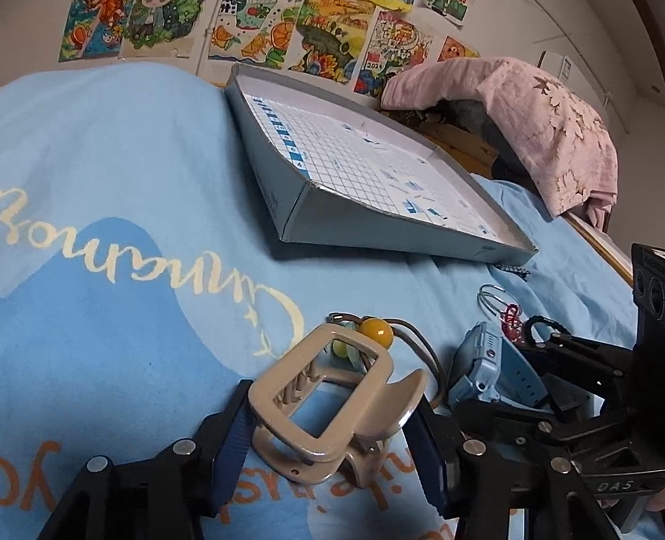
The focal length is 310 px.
- which one is more distant the spot at pixel (554, 283) or the spot at pixel (497, 300)
- The spot at pixel (554, 283)
- 30 centimeters — is the spot at pixel (449, 71) closer than that to the camera?
- Nope
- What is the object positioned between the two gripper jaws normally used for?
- Holding hair in place
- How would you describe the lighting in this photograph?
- Soft, fairly even indoor lighting
- I need to know which is nearer the camera, the light-blue printed bedspread seen at (82, 185) or the spot at pixel (333, 439).
- The spot at pixel (333, 439)
- depth of the spot at pixel (268, 242)
Give it in centimetres.
- 17.1 centimeters
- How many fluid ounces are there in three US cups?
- Three US cups contain 24 US fluid ounces.
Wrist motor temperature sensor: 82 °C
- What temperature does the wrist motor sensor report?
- 82 °C
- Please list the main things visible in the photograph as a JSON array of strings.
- ["beige hair claw clip", "black gripper jaws", "light-blue printed fabric", "shallow grey-blue box with a printed grid inside", "light-blue wristwatch", "cord with a yellow bead", "pink floral fabric", "colourful pictures on the wall"]
